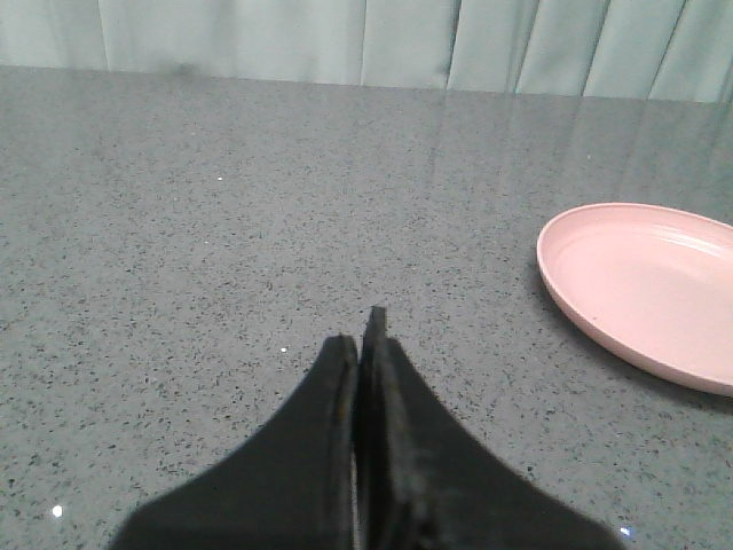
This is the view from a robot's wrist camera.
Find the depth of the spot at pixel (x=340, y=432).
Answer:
8.5 centimeters
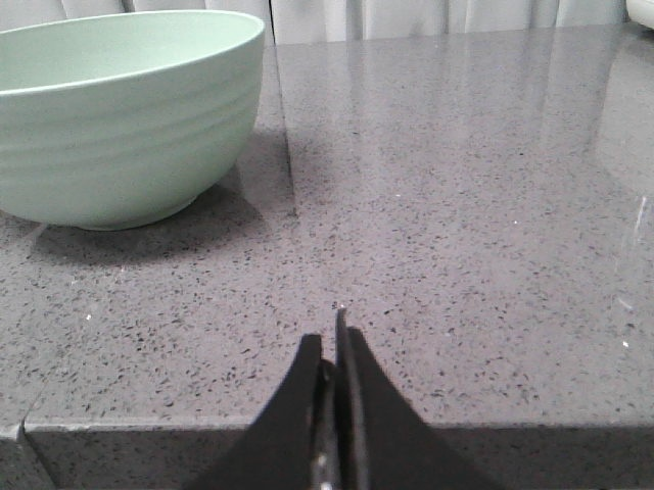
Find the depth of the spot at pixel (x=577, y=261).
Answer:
24.0 centimeters
